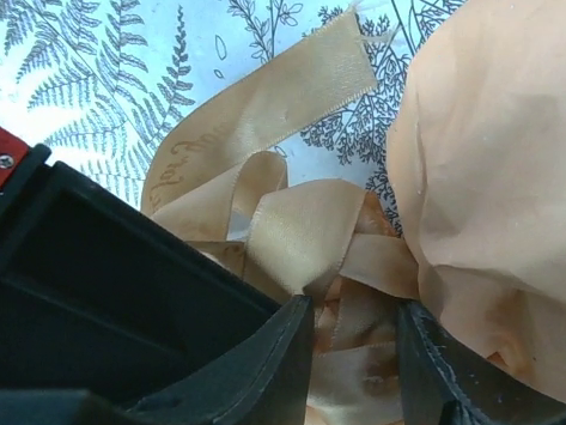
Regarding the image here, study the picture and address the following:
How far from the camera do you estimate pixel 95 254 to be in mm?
116

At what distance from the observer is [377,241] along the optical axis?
0.456 ft

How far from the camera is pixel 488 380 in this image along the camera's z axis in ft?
0.258

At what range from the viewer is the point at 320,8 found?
0.175m

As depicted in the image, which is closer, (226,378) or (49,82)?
(226,378)

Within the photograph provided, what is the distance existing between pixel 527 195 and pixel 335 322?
0.069m

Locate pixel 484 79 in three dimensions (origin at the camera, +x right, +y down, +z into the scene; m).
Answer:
(0.038, -0.025, 0.096)

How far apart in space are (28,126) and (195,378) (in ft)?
0.680

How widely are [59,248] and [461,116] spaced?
86 millimetres

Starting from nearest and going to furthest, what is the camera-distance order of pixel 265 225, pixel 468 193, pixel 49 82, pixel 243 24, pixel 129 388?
1. pixel 468 193
2. pixel 129 388
3. pixel 265 225
4. pixel 243 24
5. pixel 49 82

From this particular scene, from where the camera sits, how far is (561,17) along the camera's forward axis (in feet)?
0.270

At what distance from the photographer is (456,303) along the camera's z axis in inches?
4.59

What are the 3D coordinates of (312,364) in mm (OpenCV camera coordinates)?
(8, 42, 141)

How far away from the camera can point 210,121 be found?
19.5cm

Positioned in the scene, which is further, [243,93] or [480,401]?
[243,93]

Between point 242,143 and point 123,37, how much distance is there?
0.068 meters

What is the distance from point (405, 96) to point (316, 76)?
0.067m

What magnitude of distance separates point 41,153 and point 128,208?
0.021 metres

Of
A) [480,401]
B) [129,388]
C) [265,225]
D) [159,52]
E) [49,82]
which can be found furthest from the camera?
[49,82]

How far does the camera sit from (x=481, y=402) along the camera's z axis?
0.068 m

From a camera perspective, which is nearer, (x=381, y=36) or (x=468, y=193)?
(x=468, y=193)

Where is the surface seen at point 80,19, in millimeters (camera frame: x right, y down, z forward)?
(-81, -78, 227)

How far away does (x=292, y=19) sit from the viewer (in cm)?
18.1
